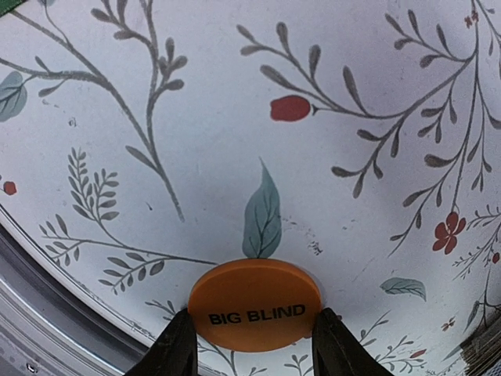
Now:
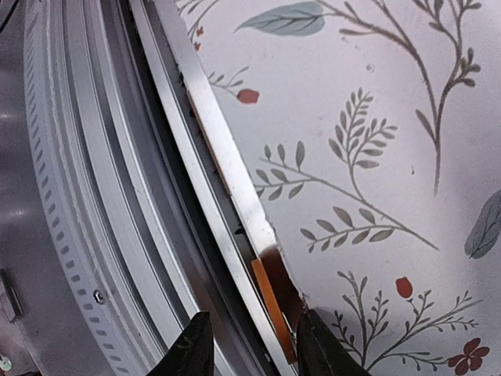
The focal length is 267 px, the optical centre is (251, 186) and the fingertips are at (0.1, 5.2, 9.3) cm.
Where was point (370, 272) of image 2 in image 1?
[169, 296]
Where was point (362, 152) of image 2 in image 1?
[100, 207]
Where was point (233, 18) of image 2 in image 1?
out of view
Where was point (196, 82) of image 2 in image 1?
out of view
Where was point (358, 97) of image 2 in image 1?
[74, 158]
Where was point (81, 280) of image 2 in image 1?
[16, 360]
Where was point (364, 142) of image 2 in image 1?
[97, 198]
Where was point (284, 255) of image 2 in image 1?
[103, 302]
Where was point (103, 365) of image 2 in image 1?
out of view
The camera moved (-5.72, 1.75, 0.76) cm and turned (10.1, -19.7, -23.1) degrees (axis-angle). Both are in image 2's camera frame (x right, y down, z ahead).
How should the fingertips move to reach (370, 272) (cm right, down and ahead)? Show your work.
Match in image 1: (169, 296)
Lens distortion: too large to triangulate
Estimated depth: about 8.2 cm
Right of the camera: about 4.0 cm
Down from the camera: about 2.9 cm
Offset = (right, down, depth) - fingertips = (4.0, 2.9, 8.2) - (0.1, 5.2, 9.3) = (3.9, -2.3, -1.1) cm
Would closing now pinch that exact spot? no
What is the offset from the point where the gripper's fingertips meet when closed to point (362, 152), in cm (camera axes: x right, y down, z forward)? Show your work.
Match in image 1: (100, 207)
Lens distortion: too large to triangulate
Estimated depth: about 7.9 cm
Right of the camera: about 3.5 cm
Down from the camera: about -1.1 cm
Offset = (right, down, depth) - fingertips = (3.5, -1.1, 7.9) - (0.1, 5.2, 9.3) = (3.4, -6.3, -1.4) cm
Would closing now pinch that exact spot? no
